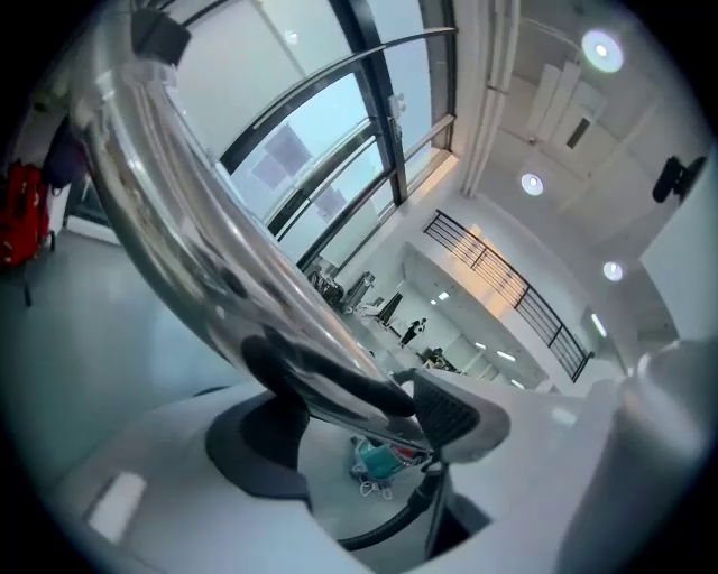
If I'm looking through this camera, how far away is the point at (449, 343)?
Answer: approx. 6.573 metres
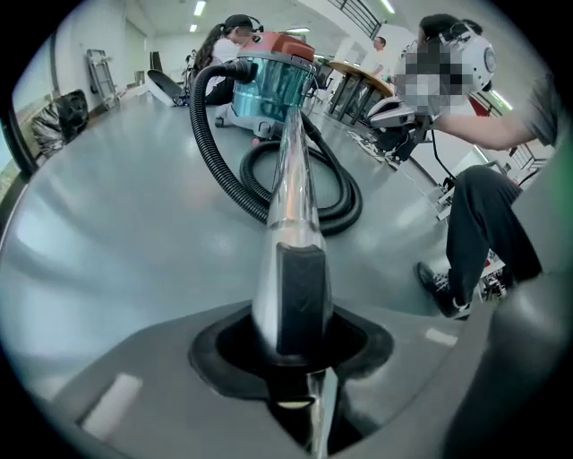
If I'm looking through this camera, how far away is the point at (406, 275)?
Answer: approx. 0.329 metres
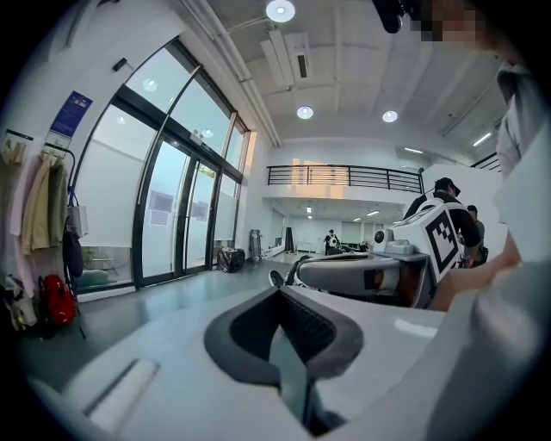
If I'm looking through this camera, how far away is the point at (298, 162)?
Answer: approx. 4.528 metres
